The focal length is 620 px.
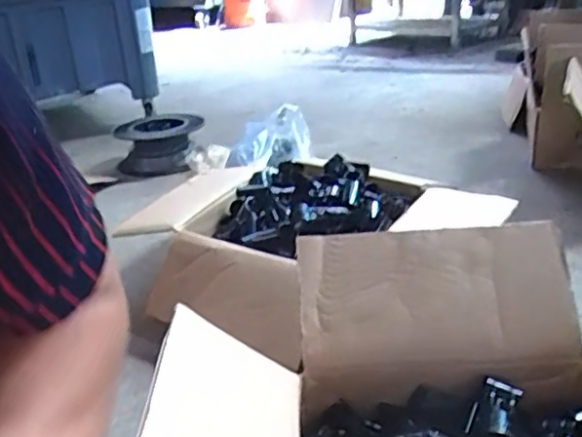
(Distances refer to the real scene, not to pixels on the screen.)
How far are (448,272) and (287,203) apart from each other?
409 mm

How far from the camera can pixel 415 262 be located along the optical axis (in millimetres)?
635

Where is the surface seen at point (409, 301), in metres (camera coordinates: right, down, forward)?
(0.118, 0.083, 0.627)

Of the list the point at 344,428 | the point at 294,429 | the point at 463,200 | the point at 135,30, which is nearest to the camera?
the point at 294,429

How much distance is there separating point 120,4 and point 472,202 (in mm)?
1517

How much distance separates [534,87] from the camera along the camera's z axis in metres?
1.47

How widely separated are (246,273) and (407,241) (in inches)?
10.23

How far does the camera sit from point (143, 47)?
2.07 m

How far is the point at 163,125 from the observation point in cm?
170.8

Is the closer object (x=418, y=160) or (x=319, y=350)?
(x=319, y=350)

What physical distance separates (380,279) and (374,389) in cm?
10.9

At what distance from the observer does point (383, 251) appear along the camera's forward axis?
64.0 centimetres

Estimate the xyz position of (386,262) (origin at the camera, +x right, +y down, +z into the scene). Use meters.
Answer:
(0.097, 0.045, 0.637)

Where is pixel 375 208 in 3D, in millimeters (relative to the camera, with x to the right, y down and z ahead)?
(122, -15, 908)

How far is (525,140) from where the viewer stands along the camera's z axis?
1.63 meters

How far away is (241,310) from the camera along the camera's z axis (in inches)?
31.18

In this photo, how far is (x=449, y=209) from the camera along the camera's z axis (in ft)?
3.22

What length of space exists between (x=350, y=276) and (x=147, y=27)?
1669mm

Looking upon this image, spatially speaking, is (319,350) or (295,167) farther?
(295,167)

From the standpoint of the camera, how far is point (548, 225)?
629 millimetres

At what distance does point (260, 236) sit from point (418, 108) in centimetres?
131.7

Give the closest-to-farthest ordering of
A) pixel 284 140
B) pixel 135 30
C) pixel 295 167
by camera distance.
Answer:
pixel 295 167, pixel 284 140, pixel 135 30
